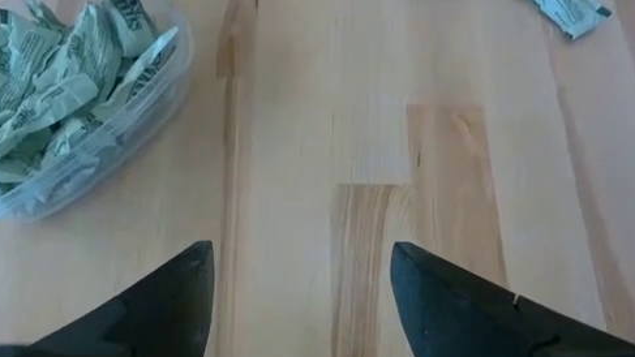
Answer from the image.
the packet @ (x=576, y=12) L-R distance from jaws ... 17.2 centimeters to the right.
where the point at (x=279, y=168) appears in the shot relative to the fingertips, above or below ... Above.
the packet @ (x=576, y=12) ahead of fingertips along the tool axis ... 17.0 centimeters.
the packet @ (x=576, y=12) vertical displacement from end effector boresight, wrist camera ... 6.8 centimeters up.
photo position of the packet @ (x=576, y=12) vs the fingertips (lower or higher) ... Higher.
